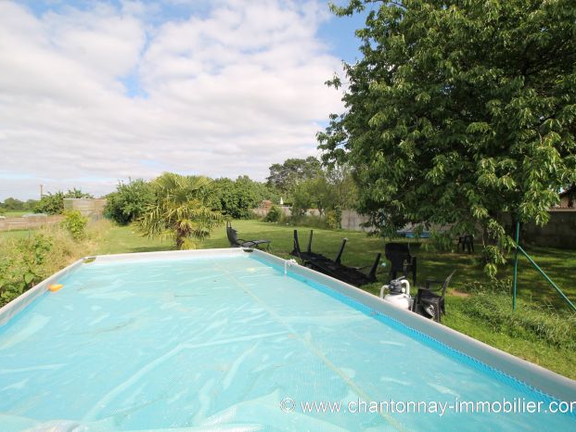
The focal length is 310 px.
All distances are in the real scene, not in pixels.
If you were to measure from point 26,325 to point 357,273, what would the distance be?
5392mm

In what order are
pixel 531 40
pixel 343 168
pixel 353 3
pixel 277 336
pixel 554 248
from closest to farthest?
1. pixel 277 336
2. pixel 531 40
3. pixel 353 3
4. pixel 554 248
5. pixel 343 168

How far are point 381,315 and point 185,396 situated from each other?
8.18 ft

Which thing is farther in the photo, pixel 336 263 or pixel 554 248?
pixel 554 248

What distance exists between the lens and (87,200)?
81.9 feet

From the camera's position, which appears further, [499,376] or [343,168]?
[343,168]

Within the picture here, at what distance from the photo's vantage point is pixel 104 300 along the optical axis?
4829mm

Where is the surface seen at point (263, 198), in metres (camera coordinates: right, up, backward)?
(-4.01, 2.81, -51.83)

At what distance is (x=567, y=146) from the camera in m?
4.88

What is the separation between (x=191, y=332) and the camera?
3.65 metres

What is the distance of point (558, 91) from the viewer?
5038mm

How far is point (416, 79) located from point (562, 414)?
224 inches

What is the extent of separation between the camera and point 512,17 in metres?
5.37

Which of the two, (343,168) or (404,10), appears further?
(343,168)

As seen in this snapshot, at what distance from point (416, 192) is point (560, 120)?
2325 millimetres

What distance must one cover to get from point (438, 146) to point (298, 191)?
2008 centimetres

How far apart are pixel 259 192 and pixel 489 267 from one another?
153 feet

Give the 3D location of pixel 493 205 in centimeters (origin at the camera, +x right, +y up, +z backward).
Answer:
(352, 18, -539)

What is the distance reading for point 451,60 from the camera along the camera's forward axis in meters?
5.49

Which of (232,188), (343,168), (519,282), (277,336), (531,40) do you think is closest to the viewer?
(277,336)

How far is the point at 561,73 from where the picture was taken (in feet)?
19.4

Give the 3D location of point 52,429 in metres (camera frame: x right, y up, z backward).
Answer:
(-1.50, -1.36, -1.98)

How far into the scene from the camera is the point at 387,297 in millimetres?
4068
